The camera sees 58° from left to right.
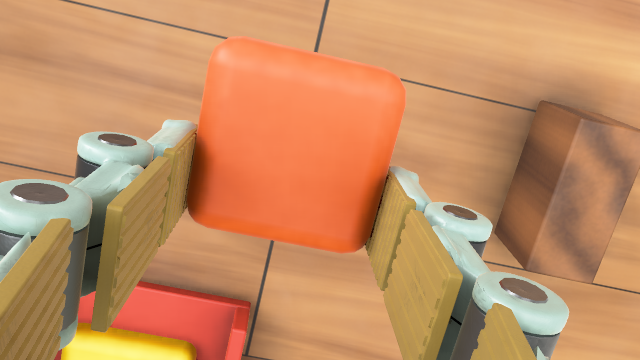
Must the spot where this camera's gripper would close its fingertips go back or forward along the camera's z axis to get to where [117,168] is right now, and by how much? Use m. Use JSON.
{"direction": "back", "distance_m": 0.045}

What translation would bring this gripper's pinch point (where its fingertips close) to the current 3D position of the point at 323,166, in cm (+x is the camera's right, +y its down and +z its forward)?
(1.4, -1.4, 0.1)

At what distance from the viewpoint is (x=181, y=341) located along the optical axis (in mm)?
408

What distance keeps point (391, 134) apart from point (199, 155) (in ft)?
0.219

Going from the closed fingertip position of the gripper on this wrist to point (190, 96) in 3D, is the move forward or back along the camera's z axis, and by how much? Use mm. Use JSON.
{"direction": "forward", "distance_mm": 169}

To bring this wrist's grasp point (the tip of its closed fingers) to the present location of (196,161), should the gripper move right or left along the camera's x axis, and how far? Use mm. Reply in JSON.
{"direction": "left", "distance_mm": 31}

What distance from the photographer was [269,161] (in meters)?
0.199

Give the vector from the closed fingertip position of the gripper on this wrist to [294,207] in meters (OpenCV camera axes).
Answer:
(0.003, 0.001, 0.005)

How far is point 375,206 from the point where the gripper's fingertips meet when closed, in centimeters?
3.4

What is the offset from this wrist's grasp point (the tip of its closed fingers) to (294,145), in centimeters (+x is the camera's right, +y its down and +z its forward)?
(0.4, -2.1, -0.2)

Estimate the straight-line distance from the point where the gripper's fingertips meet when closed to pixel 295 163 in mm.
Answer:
15

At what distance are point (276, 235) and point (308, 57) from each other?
0.064 meters

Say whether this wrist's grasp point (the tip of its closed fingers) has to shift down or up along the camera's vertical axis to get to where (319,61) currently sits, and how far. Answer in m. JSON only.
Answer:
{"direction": "up", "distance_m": 0.048}

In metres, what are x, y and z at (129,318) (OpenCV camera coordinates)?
(-0.132, 0.096, 0.403)

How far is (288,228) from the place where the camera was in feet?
0.679

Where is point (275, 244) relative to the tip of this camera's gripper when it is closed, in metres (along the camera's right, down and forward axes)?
(-0.018, 0.036, 0.201)

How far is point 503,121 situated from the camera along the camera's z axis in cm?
38.1

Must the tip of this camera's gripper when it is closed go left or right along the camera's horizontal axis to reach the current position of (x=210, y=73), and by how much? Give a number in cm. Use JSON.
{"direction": "left", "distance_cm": 2.4}

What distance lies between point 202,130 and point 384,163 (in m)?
0.064

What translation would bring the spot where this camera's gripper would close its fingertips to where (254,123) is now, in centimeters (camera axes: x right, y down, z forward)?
(-1.0, -2.8, -0.5)
